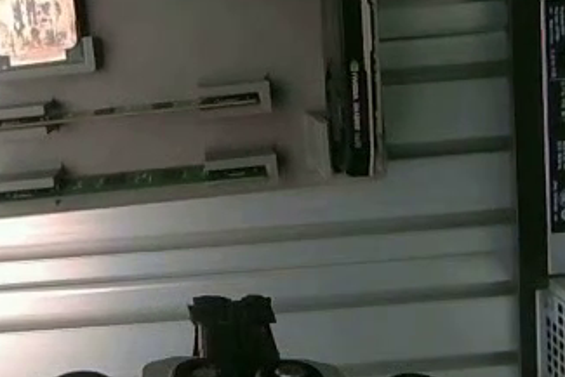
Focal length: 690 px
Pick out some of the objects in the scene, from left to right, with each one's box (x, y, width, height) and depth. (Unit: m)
light gray plastic block: [196, 78, 77, 40]; 0.330 m
light gray plastic block: [302, 111, 32, 68]; 0.333 m

